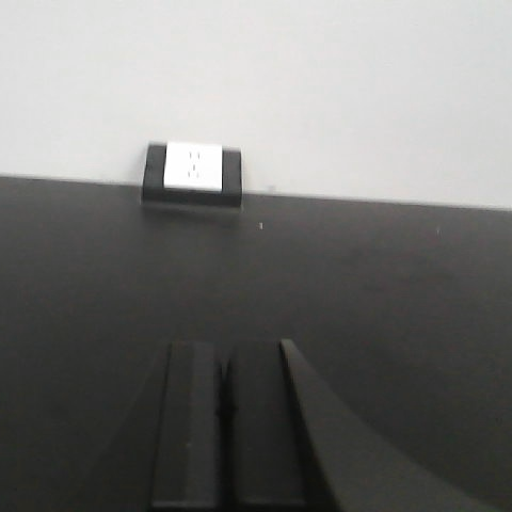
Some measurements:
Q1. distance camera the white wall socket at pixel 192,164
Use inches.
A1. approx. 32 inches

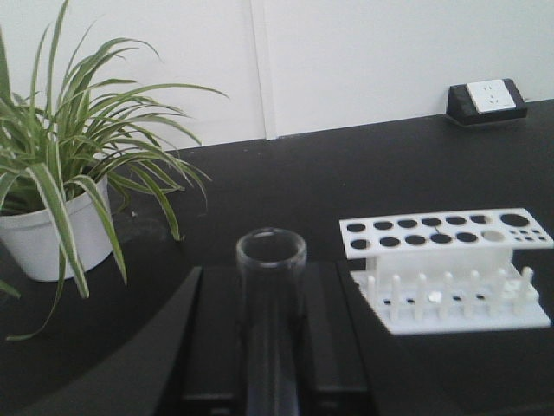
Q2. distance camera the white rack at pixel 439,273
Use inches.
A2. approx. 20 inches

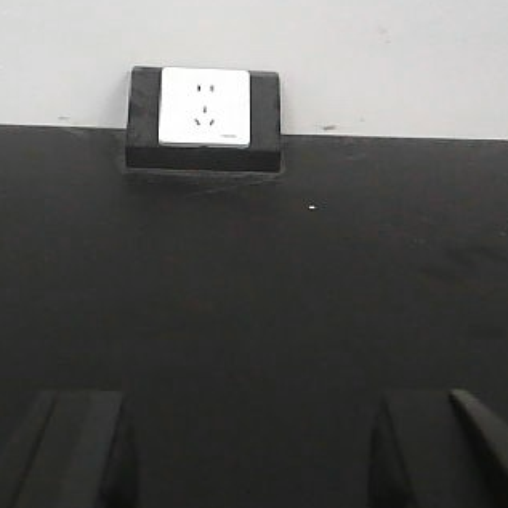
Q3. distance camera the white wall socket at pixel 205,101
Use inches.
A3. approx. 30 inches

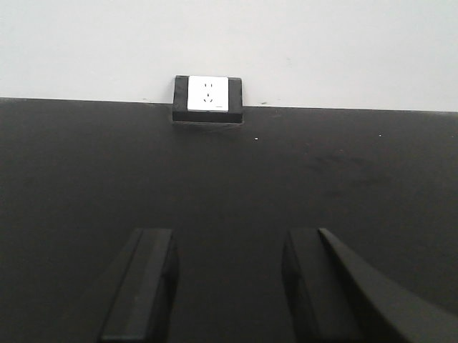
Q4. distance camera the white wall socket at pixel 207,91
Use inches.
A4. approx. 30 inches

